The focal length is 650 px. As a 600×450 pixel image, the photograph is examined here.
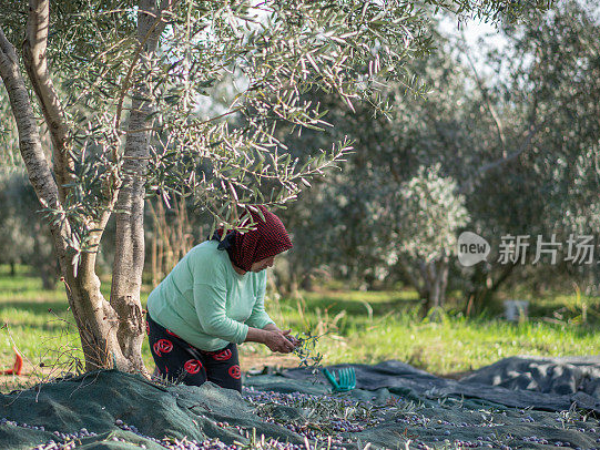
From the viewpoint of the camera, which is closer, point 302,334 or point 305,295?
point 302,334

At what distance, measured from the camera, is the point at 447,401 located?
17.1 feet

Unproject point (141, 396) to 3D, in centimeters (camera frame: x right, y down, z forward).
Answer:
(-92, 99, 366)

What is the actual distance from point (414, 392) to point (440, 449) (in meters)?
2.08

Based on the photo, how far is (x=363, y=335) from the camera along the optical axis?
29.4 feet

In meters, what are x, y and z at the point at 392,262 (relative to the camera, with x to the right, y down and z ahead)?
(1.49, 0.61, 10.63)

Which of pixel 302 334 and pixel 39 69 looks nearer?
pixel 39 69

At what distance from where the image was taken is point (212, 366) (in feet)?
14.8

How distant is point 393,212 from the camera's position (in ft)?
35.3

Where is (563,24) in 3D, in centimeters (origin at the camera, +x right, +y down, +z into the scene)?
(431, -328, 1101)

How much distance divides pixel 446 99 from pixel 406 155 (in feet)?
4.05

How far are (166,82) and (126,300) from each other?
6.13 ft

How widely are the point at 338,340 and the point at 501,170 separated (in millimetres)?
5668

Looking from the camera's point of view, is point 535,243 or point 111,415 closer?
point 111,415

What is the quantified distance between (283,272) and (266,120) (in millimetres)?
14635

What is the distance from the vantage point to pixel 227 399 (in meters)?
4.01

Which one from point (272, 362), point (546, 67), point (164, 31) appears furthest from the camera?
point (546, 67)

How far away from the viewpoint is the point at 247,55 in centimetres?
323

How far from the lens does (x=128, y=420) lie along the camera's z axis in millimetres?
3507

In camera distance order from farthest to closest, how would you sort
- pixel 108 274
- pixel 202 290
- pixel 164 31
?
pixel 108 274 → pixel 202 290 → pixel 164 31

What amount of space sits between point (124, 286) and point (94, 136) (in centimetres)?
142

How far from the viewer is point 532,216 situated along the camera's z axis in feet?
40.2

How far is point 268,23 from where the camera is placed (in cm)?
311
